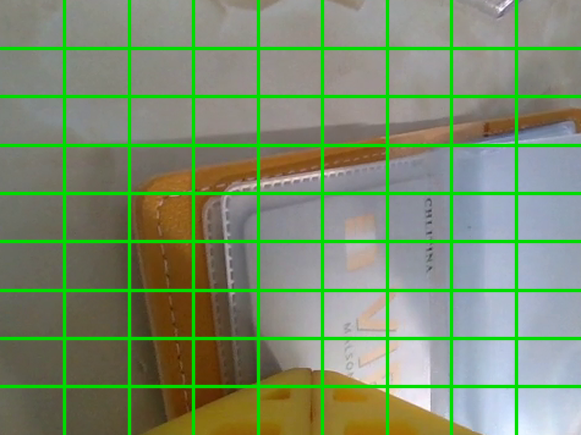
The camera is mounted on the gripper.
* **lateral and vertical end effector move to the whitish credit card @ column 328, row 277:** right: 0 cm, then up: 2 cm
